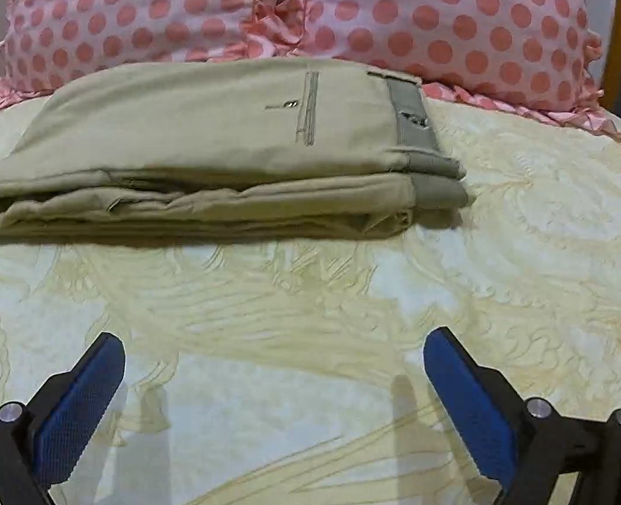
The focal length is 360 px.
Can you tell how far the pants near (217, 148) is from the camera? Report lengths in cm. 17.2 cm.
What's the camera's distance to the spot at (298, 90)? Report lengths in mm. 269 mm.
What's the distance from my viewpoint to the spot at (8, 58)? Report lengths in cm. 34.1 cm.
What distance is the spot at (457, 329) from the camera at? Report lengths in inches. 5.6 in.
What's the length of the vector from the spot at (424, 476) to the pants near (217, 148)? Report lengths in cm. 17.0 cm.
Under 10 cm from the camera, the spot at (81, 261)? No.
